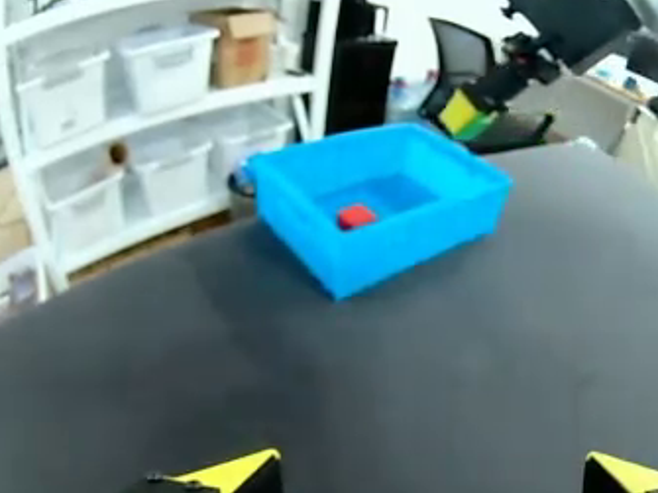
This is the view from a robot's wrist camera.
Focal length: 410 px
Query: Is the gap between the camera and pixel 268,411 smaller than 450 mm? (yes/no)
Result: yes
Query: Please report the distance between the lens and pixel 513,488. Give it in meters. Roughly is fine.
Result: Roughly 0.22 m from the viewpoint.
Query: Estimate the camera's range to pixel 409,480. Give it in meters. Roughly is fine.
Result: That's 0.23 m.
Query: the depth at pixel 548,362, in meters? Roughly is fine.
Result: Its depth is about 0.31 m.
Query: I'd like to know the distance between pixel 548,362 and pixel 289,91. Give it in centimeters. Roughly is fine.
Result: approx 137 cm
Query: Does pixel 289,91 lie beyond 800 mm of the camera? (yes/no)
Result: yes
